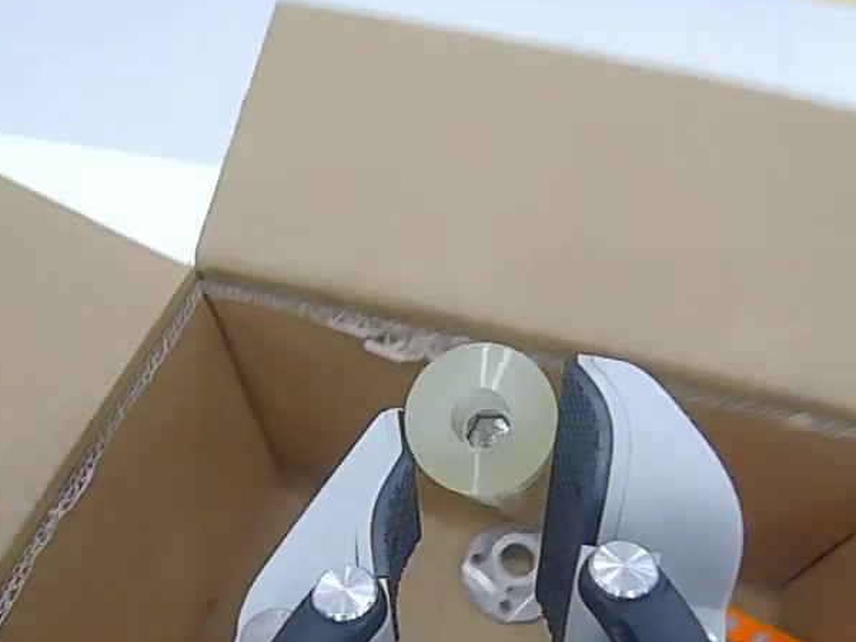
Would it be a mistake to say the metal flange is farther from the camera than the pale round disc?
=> no
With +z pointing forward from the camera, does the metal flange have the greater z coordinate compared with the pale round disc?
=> yes
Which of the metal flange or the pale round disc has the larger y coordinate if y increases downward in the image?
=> the metal flange
